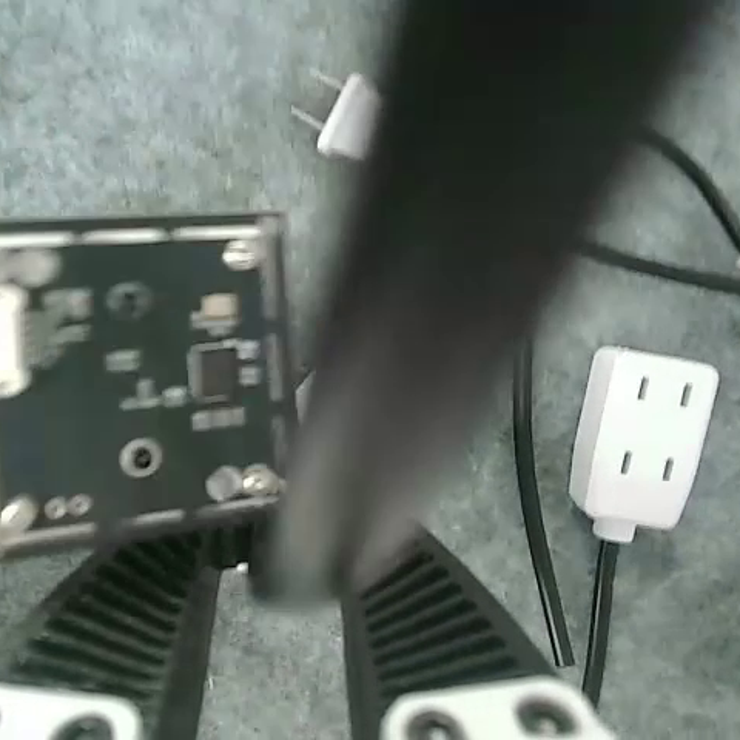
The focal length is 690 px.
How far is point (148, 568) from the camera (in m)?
0.098
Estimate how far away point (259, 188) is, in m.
0.216
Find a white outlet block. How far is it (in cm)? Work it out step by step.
Position in the image: (640, 437)
Edges: (617, 541), (659, 356)
Span in the image = sqrt((659 - 617)**2 + (541 - 356)**2) = 190 px
Actual span ~ 5.6 cm
Distance from the camera = focal length * actual span / span in the image = 690 * 5.6 / 190 = 20.3 cm
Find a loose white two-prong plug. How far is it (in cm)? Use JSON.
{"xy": [346, 113], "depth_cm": 20.1}
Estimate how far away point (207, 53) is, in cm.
21.5
